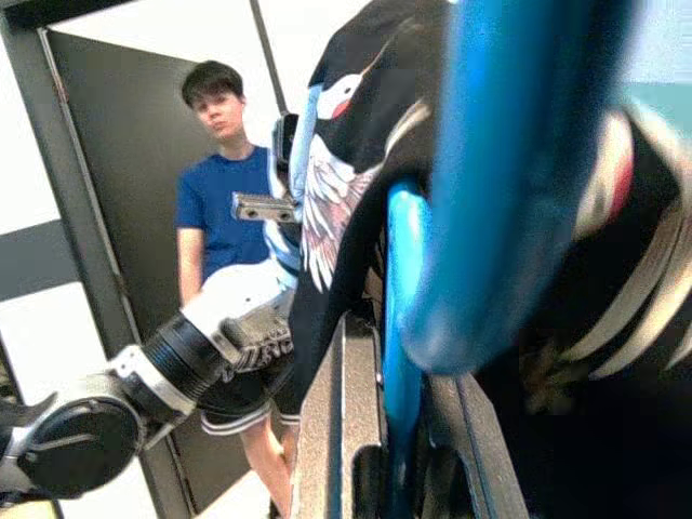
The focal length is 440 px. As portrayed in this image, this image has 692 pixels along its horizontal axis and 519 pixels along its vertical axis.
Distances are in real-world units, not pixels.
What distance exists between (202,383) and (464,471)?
0.297m

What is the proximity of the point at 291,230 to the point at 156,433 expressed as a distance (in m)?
0.177

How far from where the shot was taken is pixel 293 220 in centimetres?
30.2

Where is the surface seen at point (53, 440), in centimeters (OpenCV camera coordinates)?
(-18.9, 12.8, 27.8)

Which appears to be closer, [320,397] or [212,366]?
[320,397]

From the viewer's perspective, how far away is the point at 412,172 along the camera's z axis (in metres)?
0.089

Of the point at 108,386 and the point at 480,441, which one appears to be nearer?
the point at 480,441

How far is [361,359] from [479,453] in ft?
0.079

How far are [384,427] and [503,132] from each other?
0.152 feet

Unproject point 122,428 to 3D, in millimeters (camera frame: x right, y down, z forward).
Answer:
(-150, 125, 289)

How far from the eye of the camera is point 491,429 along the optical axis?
0.222 ft

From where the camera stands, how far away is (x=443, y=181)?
0.161 ft

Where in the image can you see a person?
(222, 195)

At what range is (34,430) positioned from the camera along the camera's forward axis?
0.278 m

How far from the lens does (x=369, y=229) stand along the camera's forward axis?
0.326 feet

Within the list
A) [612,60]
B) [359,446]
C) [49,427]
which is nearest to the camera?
[612,60]

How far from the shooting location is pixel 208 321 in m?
0.324

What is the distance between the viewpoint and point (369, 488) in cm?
6.3
